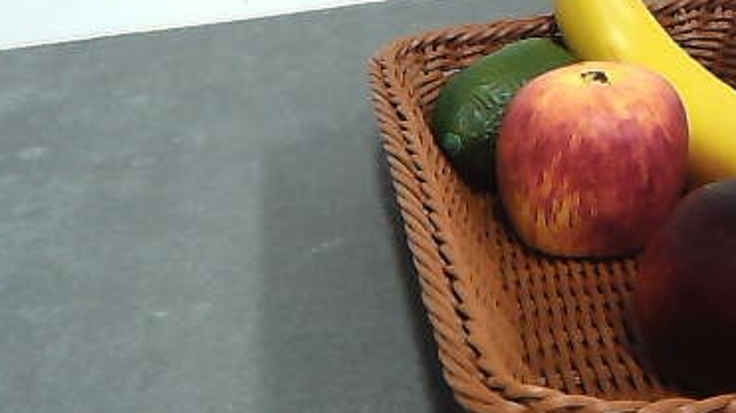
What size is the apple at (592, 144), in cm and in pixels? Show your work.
Real span ~ 7.1 cm
Edge pixels: (592, 62), (592, 255)
Span in pixels = 255 - 62 = 193 px
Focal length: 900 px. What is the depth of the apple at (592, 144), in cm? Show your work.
Distance = focal length * real span / span in pixels = 900 * 7.1 / 193 = 33.1 cm
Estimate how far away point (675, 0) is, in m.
0.432
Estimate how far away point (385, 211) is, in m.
0.423
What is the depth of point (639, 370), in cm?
29.5
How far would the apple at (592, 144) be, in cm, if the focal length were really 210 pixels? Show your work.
Distance = focal length * real span / span in pixels = 210 * 7.1 / 193 = 7.7 cm
